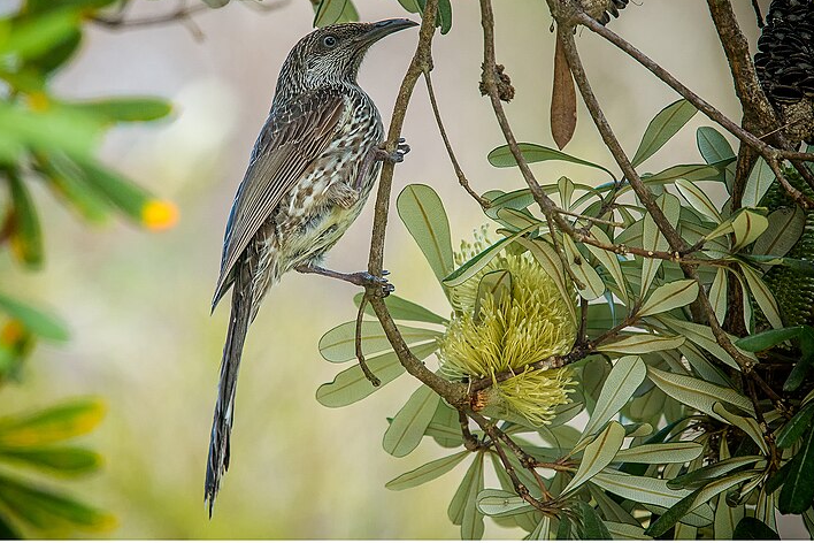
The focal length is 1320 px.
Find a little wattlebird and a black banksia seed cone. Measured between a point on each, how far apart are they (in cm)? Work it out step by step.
Little wattlebird: at (300, 191), depth ≈ 79.3 cm
Black banksia seed cone: at (807, 48), depth ≈ 63.4 cm
Gap in the image plane ≈ 26.4 cm
Depth gap = 79.3 − 63.4 = 15.9 cm
Distance = √(gap in the image plane² + depth gap²) = √(26.4² + 15.9²) = 30.8 cm
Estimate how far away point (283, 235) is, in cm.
79.4
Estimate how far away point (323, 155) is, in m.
0.804
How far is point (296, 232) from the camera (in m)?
0.795
